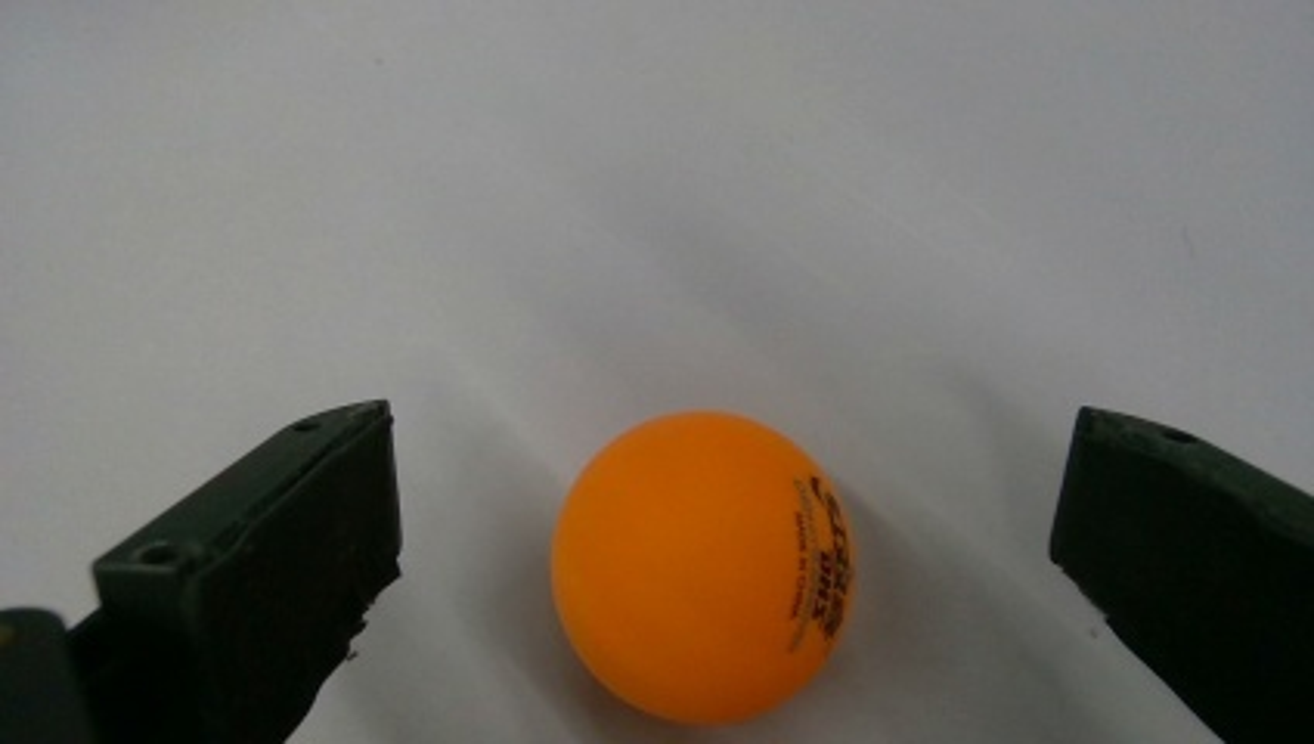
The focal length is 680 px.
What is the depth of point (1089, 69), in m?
0.162
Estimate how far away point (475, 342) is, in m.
0.130
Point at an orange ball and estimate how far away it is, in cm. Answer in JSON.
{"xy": [698, 544], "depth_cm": 7.8}
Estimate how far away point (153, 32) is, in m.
0.171
